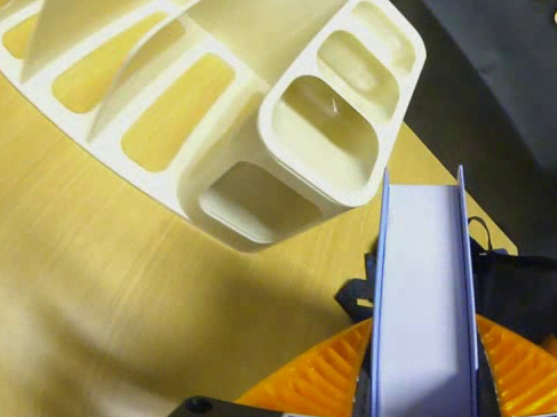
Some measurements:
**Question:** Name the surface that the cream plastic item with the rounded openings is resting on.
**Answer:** A wooden tabletop

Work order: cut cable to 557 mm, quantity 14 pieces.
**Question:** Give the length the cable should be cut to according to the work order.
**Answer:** The cable should be cut to 557 mm.

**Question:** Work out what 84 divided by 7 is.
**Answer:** 12

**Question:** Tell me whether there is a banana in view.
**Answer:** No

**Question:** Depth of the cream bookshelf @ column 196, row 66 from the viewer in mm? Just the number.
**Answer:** 373

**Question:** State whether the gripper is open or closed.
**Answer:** Closed around an object

